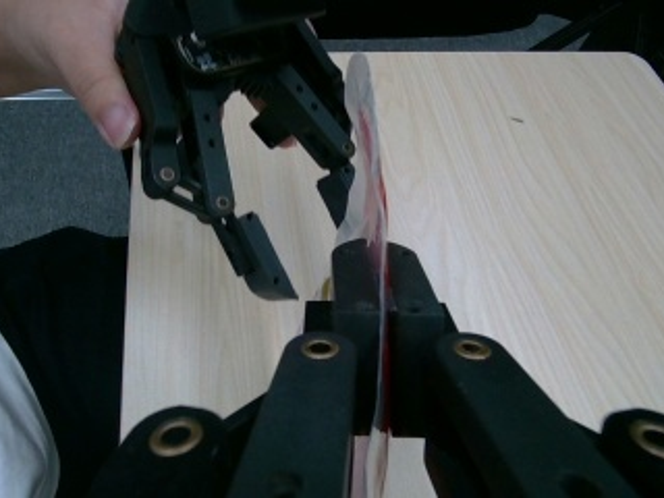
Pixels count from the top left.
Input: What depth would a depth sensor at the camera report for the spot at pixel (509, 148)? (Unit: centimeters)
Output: 44.7 centimeters.
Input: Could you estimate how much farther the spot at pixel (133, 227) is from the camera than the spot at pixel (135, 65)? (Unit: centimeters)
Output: 18.4 centimeters.
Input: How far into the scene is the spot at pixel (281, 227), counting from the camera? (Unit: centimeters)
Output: 37.1 centimeters.
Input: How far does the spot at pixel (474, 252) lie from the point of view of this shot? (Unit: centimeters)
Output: 38.1 centimeters.
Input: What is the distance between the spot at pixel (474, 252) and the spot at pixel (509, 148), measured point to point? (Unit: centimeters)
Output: 13.5 centimeters.
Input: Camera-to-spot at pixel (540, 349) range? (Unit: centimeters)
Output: 34.4 centimeters.
